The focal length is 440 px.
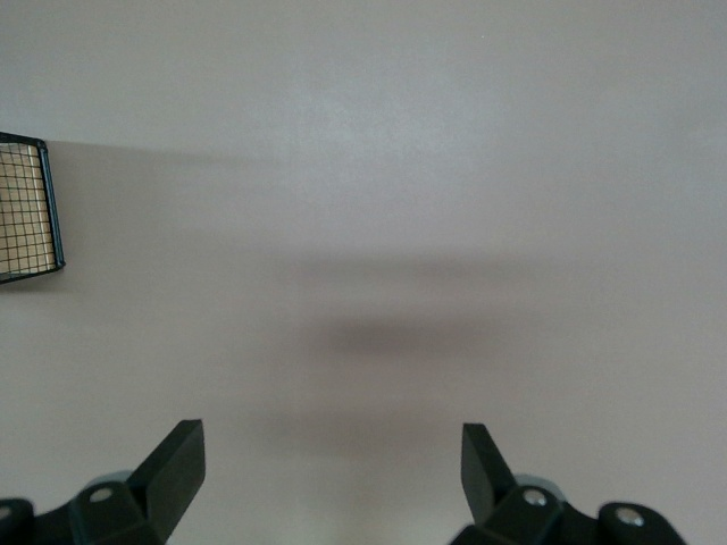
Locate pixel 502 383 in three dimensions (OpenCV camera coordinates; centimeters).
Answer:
(17.3, 13.8, 55.6)

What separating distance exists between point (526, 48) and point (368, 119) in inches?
7.54

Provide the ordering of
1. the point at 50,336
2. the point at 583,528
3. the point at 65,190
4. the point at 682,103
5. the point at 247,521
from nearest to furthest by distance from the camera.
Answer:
1. the point at 583,528
2. the point at 682,103
3. the point at 65,190
4. the point at 50,336
5. the point at 247,521

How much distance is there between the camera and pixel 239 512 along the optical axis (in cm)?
60.6

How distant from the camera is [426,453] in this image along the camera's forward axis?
578 millimetres

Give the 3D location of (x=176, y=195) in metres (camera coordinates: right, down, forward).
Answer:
(-0.230, -0.095, 0.530)

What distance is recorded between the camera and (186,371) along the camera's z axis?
22.47 inches

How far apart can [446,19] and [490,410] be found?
0.470m

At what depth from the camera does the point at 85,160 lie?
20.71 inches

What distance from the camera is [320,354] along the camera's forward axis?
1.832 ft

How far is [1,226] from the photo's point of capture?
510mm

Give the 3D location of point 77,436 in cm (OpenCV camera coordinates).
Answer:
(-39.4, 22.2, 59.4)

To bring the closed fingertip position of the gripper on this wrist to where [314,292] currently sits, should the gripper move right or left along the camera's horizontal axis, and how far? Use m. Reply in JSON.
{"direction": "left", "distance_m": 0.054}

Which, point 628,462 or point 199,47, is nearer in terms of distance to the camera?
point 199,47

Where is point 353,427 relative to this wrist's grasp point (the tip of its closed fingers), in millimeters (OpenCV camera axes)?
(-6, 141, 411)

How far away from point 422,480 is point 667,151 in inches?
19.87

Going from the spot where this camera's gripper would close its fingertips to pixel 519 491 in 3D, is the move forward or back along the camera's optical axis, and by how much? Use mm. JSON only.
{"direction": "back", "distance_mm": 58}

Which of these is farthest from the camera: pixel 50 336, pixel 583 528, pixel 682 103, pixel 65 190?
pixel 50 336

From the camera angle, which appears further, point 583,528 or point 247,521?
point 247,521

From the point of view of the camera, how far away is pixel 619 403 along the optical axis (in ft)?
1.821

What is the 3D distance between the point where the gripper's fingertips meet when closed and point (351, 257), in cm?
38.0

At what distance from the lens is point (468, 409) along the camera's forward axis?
0.564 metres

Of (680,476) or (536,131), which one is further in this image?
(680,476)

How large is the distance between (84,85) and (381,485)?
620 mm

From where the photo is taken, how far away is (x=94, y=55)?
504 millimetres

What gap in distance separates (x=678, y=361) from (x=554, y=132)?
325 millimetres

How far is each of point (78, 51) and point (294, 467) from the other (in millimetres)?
576
